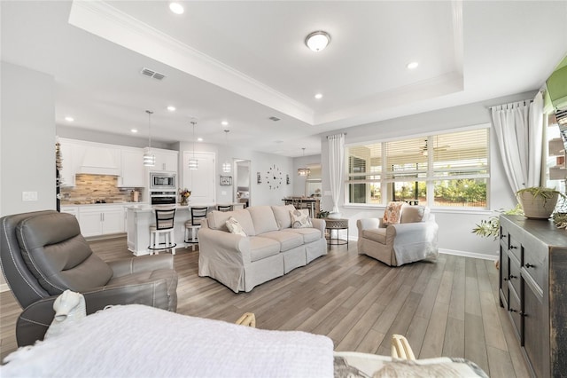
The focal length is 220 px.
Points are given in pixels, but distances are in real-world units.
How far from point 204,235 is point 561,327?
3179 millimetres

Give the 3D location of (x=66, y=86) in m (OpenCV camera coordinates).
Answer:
(-3.19, -1.50, 3.28)

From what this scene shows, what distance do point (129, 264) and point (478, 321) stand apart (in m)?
3.26

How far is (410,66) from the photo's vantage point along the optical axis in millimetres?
3209

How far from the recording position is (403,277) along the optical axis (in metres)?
3.10

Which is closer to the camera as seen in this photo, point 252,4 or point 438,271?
point 252,4

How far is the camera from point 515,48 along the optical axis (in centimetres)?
237

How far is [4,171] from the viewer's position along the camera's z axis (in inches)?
103

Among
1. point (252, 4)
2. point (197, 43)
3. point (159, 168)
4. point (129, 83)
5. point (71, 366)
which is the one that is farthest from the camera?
point (159, 168)

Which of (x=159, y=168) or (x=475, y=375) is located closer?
(x=475, y=375)

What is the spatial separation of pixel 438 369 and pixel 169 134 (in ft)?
22.1

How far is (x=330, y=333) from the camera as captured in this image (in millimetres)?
1908

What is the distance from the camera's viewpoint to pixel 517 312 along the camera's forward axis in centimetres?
168

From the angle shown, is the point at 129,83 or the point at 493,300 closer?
the point at 493,300

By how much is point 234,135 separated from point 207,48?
3300 millimetres

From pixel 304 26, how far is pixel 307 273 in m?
3.10

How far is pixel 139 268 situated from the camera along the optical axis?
80.5 inches

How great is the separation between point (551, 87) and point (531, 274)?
2.86m

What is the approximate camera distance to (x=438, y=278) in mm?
3057

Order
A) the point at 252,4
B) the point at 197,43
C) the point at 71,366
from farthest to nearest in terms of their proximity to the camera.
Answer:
1. the point at 197,43
2. the point at 252,4
3. the point at 71,366

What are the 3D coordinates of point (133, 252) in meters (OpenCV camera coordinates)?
(-2.94, 1.24, 4.38)

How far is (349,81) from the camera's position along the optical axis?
3.61 m

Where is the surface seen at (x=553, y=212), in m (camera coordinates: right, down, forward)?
(2.21, 0.19, 1.83)
